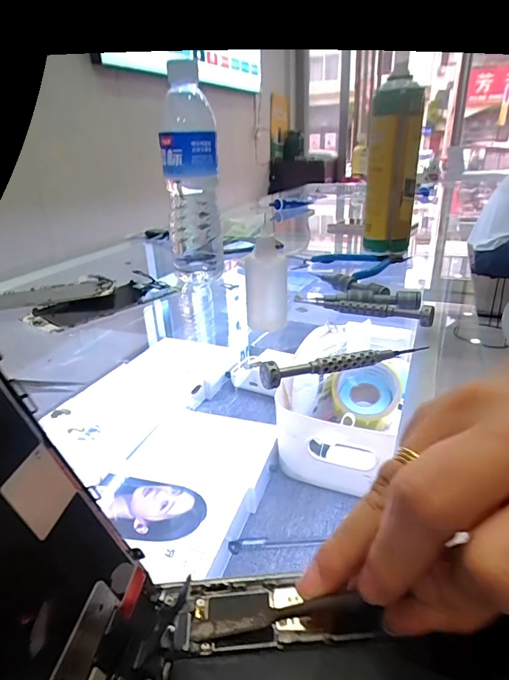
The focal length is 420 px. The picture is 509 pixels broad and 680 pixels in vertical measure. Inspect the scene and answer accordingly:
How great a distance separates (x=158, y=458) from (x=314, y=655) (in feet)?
1.55

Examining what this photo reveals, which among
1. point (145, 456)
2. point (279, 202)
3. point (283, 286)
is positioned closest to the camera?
point (283, 286)

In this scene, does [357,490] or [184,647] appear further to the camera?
[357,490]

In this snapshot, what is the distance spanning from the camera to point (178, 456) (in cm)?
57.9

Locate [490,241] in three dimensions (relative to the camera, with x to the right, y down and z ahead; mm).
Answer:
(1143, -479, 2045)

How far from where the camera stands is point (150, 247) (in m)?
0.81

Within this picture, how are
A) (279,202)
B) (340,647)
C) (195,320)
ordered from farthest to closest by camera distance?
(279,202) > (195,320) > (340,647)

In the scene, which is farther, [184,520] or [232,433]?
[232,433]

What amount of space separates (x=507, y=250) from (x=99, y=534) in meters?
2.32

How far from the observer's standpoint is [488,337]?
242.1 cm

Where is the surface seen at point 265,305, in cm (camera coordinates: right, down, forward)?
(1.0, -2.9, 35.5)

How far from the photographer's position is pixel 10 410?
4.43 inches

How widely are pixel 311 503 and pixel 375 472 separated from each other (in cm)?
9.3

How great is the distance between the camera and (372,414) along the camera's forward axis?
21.93 inches

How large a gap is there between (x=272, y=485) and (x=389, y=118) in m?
0.48

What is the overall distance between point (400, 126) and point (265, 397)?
1.542 feet

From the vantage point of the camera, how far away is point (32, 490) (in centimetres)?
11.0

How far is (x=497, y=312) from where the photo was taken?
8.101ft

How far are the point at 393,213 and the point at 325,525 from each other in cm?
40.9

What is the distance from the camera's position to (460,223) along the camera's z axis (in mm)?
2592

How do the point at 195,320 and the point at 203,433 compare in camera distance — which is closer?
the point at 195,320

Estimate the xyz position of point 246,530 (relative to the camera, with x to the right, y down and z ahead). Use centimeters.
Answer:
(-0.9, 22.9, 50.4)

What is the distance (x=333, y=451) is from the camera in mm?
531
